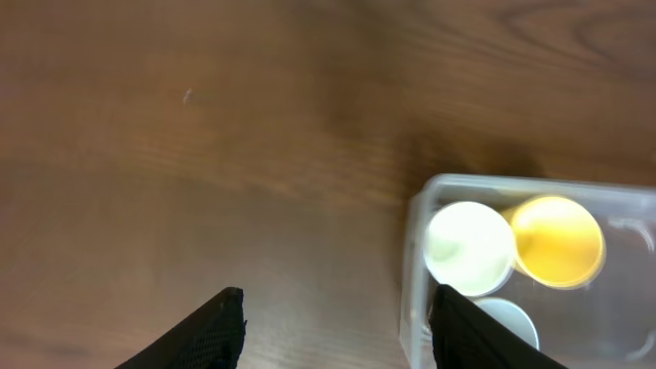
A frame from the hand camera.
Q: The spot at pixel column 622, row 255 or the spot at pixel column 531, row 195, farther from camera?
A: The spot at pixel column 622, row 255
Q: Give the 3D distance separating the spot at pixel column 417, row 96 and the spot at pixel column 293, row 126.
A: 14.7 cm
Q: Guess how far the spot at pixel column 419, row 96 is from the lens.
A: 38.5 cm
